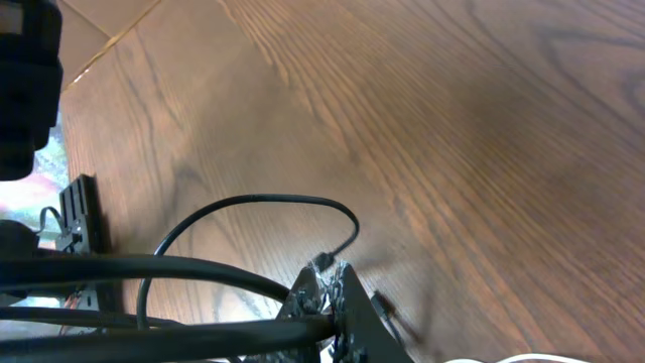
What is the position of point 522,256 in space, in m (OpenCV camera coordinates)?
(0.178, 0.067, 0.284)

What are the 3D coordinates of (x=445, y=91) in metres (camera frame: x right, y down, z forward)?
(0.145, -0.102, 0.374)

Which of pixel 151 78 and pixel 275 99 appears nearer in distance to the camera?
pixel 275 99

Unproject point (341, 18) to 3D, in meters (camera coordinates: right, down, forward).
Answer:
(0.033, -0.243, 0.492)

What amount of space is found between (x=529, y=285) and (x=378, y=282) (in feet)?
0.427

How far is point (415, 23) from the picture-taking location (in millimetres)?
430

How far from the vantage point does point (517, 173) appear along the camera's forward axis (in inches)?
12.23

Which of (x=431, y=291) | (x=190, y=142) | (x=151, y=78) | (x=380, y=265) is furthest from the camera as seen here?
(x=151, y=78)

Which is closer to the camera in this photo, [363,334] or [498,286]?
[363,334]

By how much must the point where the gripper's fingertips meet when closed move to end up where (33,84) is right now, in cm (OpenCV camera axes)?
(-9.9, -6.8, 1.8)

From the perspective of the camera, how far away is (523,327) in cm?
26.5

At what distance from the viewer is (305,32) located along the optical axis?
513mm

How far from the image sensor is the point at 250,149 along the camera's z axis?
465 mm

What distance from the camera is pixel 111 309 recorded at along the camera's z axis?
0.449 metres

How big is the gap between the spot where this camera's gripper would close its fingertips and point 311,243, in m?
0.279

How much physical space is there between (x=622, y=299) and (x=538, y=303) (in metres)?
0.055

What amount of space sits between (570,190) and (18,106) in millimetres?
374

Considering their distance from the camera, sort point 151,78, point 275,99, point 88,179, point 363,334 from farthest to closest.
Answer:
point 151,78, point 88,179, point 275,99, point 363,334

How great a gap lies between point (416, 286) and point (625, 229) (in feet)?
0.569

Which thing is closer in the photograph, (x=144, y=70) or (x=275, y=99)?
(x=275, y=99)

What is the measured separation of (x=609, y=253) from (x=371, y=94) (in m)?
0.283

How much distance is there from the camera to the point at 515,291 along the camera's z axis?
0.906 feet

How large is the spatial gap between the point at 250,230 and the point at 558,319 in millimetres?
321

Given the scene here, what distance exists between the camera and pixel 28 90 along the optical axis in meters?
0.113

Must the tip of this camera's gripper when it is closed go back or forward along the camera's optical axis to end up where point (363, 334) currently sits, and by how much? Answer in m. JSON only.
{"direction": "back", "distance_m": 0.033}

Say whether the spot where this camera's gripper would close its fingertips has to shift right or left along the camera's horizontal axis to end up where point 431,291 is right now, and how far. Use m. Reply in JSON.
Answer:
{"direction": "right", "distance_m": 0.105}

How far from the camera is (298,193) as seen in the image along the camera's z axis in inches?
15.91
